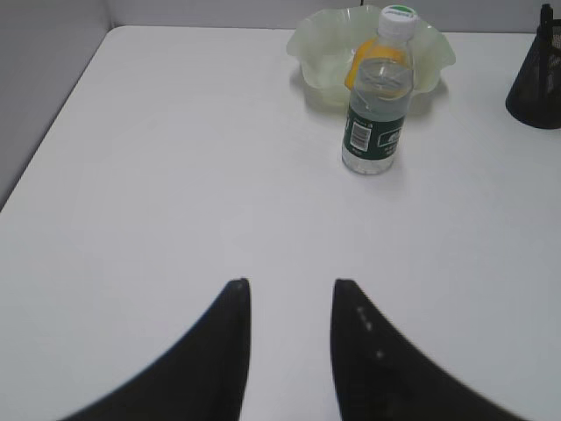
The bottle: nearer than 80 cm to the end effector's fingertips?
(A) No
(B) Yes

B

